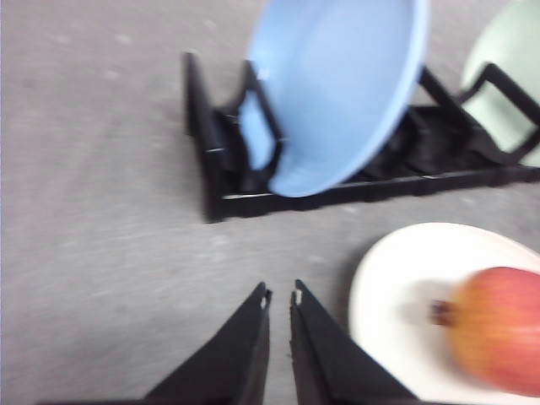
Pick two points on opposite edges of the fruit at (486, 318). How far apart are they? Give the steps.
True span: about 6.8 cm
Endpoints: (486, 269), (486, 381)
Apparent span = 381 - 269 = 112 px
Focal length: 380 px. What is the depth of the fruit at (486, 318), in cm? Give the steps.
Distance from the camera = focal length * true span / apparent span = 380 * 6.8 / 112 = 23.1 cm
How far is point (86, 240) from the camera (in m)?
0.283
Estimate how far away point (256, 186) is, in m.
0.309
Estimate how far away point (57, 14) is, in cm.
46.7
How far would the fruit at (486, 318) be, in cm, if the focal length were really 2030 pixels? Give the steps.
Distance from the camera = focal length * true span / apparent span = 2030 * 6.8 / 112 = 123.2 cm
